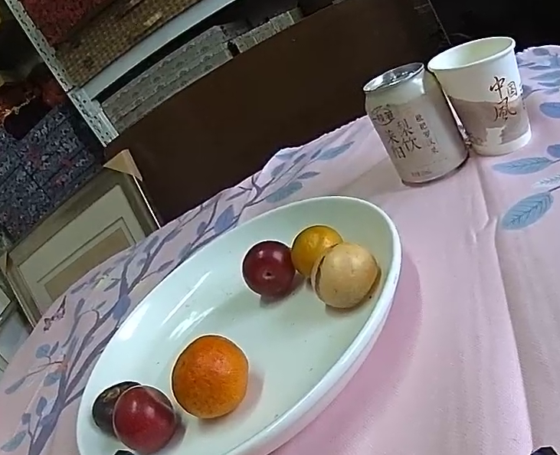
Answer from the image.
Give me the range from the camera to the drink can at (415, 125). 35.7 cm.
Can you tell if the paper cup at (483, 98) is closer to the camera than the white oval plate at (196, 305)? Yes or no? Yes.
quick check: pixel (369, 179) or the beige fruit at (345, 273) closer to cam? The beige fruit at (345, 273).
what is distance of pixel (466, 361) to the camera 20.6 cm.
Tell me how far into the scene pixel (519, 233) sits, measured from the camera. 25.8 cm.
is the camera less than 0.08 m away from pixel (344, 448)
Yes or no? No.
